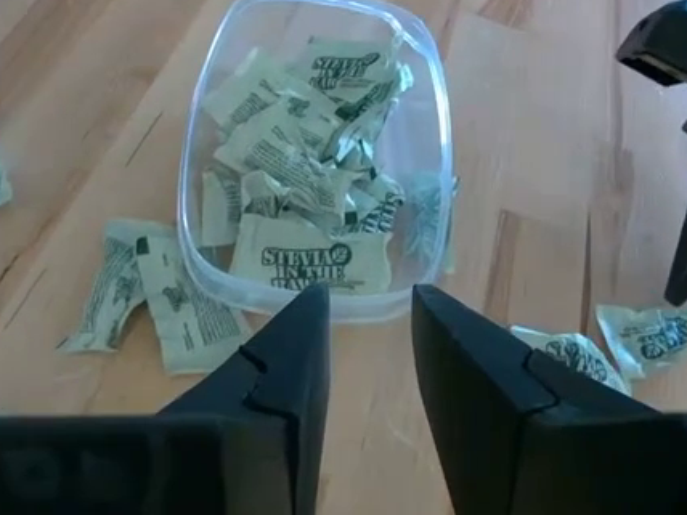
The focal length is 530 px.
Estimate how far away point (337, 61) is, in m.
0.221
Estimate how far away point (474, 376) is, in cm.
7.5
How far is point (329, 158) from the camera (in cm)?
21.2
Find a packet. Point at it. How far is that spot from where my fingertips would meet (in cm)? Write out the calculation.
Where the fingertips would meet: at (382, 314), depth: about 10.9 cm
Packet: at (291, 265), depth: about 19.2 cm
Forward = object depth - fingertip depth = 19.2 - 10.9 = 8.3 cm
Right of the fingertips: about -2.5 cm
Down from the fingertips: about -0.4 cm
Total distance = sqrt(forward^2 + right^2 + down^2) = sqrt(8.3^2 + (-2.5)^2 + (-0.4)^2) = 8.7 cm
